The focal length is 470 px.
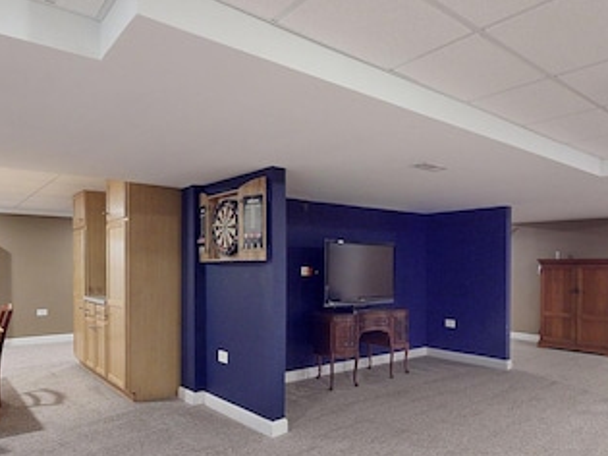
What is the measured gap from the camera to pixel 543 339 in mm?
7090

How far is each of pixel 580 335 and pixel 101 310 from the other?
21.1ft

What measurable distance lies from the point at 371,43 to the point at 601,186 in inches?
138

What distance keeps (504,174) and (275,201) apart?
6.38 ft

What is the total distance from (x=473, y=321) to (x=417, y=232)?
4.88 feet

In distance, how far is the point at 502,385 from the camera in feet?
16.1

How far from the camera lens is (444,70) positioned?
2.25 m

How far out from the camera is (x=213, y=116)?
252 cm

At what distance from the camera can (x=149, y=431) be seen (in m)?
3.56

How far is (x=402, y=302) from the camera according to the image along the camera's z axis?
6508 millimetres

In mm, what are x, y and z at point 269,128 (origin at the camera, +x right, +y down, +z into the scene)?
(-187, -540, 2715)

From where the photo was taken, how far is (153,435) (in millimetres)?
3477

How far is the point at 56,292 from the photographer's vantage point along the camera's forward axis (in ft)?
25.2

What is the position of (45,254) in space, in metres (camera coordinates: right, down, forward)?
(-4.09, 0.45, 7.68)

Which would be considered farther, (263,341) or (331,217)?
(331,217)

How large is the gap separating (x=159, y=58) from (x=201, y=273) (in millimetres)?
2929

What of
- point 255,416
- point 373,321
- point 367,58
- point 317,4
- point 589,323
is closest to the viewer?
point 317,4

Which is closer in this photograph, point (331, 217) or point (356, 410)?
point (356, 410)

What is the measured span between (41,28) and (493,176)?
345cm

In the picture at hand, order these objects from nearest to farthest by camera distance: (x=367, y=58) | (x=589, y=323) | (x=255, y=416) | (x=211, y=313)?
(x=367, y=58) < (x=255, y=416) < (x=211, y=313) < (x=589, y=323)

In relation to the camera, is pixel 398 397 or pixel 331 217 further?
pixel 331 217

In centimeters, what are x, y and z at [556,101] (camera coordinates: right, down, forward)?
(139, -68, 262)

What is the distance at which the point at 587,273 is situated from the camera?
666 cm
